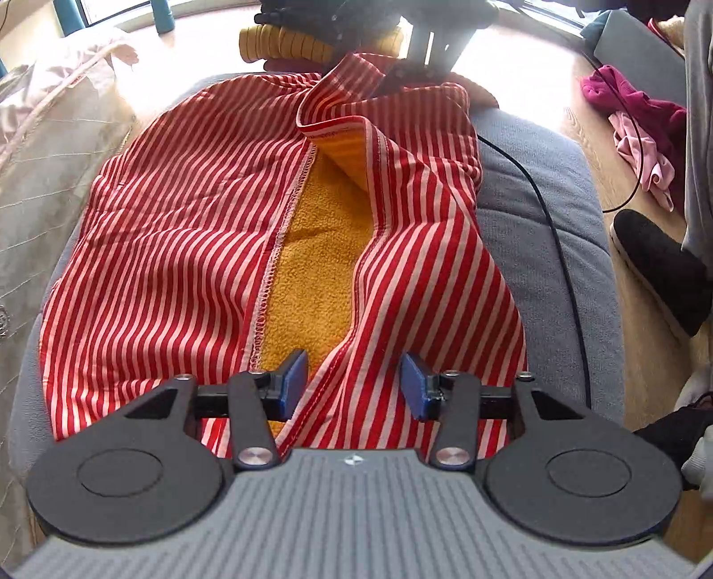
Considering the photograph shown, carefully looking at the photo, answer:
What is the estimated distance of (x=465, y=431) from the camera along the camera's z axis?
69 millimetres

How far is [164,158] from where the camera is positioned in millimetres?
266

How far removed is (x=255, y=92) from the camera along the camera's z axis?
0.28 metres

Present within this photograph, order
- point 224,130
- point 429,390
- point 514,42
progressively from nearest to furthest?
1. point 429,390
2. point 224,130
3. point 514,42

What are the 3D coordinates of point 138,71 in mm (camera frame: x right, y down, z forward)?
(-554, -534, 580)

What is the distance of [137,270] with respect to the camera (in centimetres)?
22.5

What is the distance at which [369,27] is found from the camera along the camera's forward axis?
0.34 m

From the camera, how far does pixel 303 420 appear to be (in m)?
0.17

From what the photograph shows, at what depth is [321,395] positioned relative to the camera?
0.584 ft

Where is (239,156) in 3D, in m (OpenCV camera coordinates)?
(-0.109, -0.117, 0.280)

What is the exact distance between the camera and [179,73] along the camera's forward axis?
557 millimetres

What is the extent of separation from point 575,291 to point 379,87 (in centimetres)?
25.2

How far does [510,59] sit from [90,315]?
974mm

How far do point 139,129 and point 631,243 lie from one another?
868mm

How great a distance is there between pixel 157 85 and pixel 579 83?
1094mm

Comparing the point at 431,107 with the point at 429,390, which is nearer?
the point at 429,390

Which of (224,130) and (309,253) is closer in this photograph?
(309,253)

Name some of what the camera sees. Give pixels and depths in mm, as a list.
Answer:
- grey cushioned bench (548,250): 265 mm
- red-and-white striped garment (187,232): 240 mm
